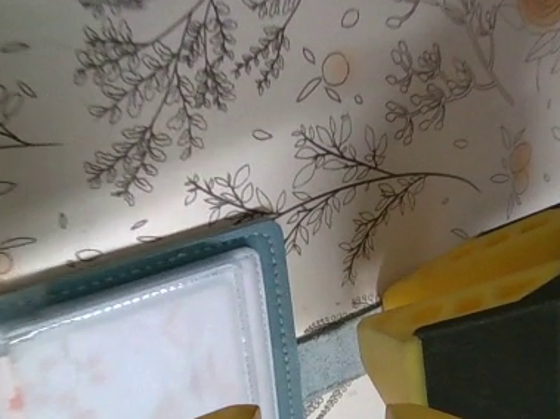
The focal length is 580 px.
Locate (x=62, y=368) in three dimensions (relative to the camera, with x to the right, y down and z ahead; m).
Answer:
(-0.045, 0.033, 0.120)

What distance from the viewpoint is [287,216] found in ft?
0.513

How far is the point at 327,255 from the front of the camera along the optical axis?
168 millimetres

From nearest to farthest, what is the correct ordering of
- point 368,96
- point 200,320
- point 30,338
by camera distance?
point 30,338 → point 200,320 → point 368,96

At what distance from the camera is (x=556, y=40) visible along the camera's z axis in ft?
0.670

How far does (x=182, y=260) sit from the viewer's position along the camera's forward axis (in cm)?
13.9

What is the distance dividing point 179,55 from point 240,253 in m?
0.049

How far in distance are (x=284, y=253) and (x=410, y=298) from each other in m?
0.049

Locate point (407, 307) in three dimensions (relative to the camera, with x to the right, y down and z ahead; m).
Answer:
(0.034, 0.026, 0.153)

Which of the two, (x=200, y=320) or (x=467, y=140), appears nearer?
(x=200, y=320)

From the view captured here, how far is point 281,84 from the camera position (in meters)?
0.146

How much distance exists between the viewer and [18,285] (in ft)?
0.402

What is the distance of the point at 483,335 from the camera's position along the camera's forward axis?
0.119 meters

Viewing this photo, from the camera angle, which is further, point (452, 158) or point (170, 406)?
point (452, 158)

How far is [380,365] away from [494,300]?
3.9cm

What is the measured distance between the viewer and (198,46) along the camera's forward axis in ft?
0.433

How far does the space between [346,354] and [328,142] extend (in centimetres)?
6.8

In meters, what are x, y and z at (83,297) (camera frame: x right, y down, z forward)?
(-0.042, 0.019, 0.126)

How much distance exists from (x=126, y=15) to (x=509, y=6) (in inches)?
5.03

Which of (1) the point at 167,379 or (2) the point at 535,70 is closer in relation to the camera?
(1) the point at 167,379

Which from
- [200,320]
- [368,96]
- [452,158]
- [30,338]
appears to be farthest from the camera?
[452,158]

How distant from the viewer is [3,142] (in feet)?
0.377

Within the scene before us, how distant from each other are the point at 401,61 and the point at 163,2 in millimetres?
72
